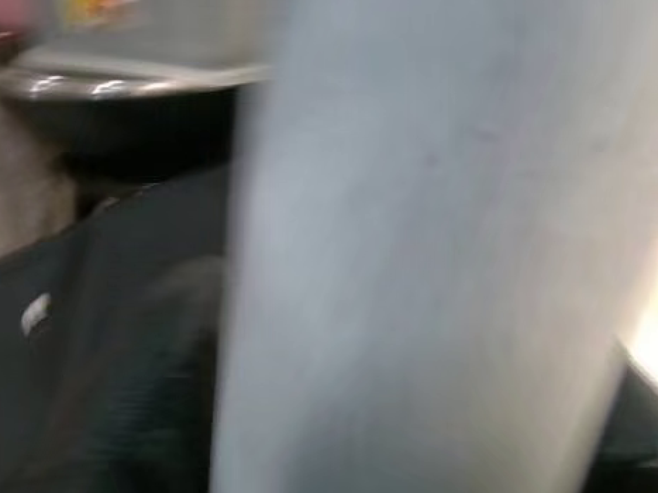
### 4.1 centimetres: is point (185, 475) farther than that from the camera?
yes

### Say the depth of point (151, 412). Report lengths in cm. A rough figure will do. Don't use digits.
six centimetres

### How far would I have to move to get from point (151, 412) to point (512, 412) in a straight line? Report lengths in cm. A rough figure will do. Don't use digits.
four centimetres

### What's the camera's distance to point (512, 412)? Report lengths in cm. A rough figure will do. Don't use digits.
six centimetres

### How far away does point (513, 69) sit from the point where this was shot? Report lengths in cm. A rough figure will do. Don't use digits.
five centimetres

### How far back from the lens is point (631, 102)? Report lengths in cm. A rough figure will do. Don't use digits.
six centimetres

### Point (555, 281): less than 2.6 centimetres from camera?
no

